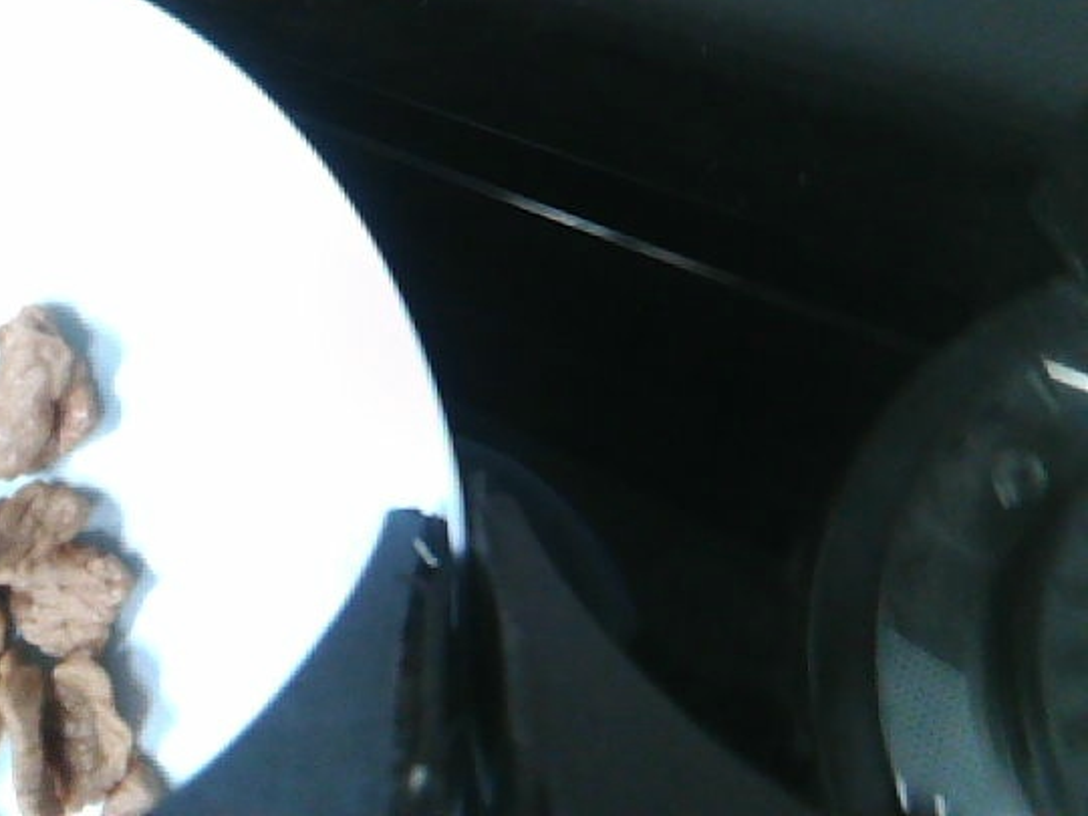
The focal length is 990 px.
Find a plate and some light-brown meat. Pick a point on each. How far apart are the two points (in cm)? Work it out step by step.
Plate: at (21, 131), depth ~ 14.1 cm
Light-brown meat: at (69, 595), depth ~ 14.1 cm
Offset across the image ~ 6.6 cm
Depth offset = 14.1 - 14.1 = 0.0 cm
Total distance = sqrt(offset across the image**2 + depth offset**2) = sqrt(6.6**2 + 0.0**2) = 6.6 cm
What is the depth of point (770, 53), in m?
0.269
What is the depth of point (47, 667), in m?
0.142
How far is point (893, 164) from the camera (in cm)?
24.9
